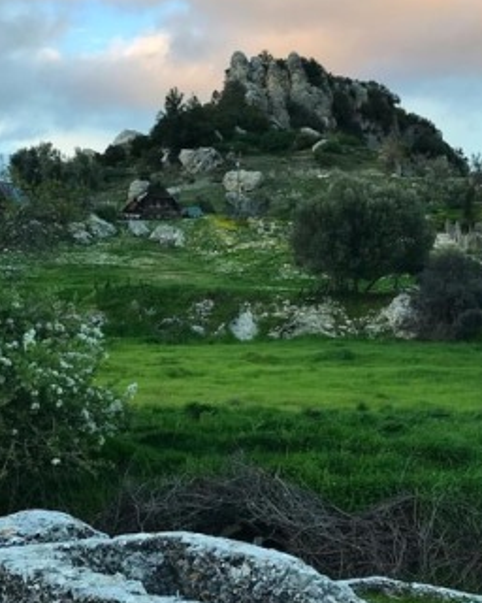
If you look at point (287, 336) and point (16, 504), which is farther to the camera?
point (287, 336)

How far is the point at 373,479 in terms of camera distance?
2231 centimetres

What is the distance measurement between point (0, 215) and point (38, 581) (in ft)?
114

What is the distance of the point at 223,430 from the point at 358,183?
46.9 meters

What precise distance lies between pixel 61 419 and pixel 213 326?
3461 cm

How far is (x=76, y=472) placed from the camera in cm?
2259

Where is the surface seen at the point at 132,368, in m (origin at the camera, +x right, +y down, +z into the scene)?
(-4.11, 2.56, 40.65)

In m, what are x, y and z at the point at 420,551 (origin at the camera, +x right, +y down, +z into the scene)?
(3.24, 4.50, 18.86)

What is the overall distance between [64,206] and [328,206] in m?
30.3

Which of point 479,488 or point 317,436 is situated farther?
point 317,436

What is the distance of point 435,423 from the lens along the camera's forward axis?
28.1 meters

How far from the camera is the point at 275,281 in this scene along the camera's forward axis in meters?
70.7

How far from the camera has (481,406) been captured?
3184 cm

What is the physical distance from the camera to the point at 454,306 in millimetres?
54993

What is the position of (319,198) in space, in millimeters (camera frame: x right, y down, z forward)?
(5117, -6676, 69644)

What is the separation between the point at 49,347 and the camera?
23815 millimetres

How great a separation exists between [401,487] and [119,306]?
126 feet

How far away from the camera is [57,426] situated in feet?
70.8

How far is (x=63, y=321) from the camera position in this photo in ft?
87.1

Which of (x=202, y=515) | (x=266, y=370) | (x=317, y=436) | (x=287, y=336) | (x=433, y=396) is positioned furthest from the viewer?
(x=287, y=336)

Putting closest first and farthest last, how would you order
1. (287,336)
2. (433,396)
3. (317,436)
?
1. (317,436)
2. (433,396)
3. (287,336)

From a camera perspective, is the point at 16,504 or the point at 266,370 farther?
the point at 266,370

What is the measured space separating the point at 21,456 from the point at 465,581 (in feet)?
30.6
